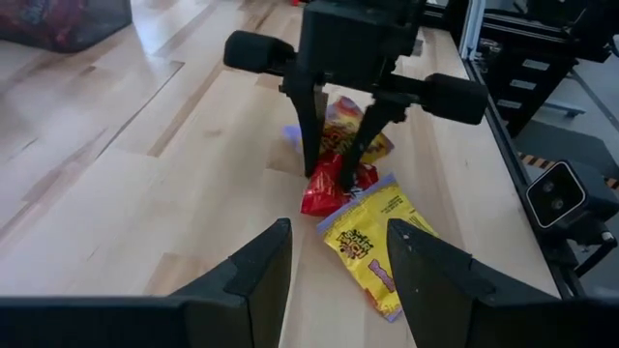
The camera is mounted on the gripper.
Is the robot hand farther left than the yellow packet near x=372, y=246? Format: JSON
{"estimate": true}
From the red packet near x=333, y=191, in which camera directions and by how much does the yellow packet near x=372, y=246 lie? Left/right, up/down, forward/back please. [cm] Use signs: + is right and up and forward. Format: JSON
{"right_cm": 2, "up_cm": -4, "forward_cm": -3}
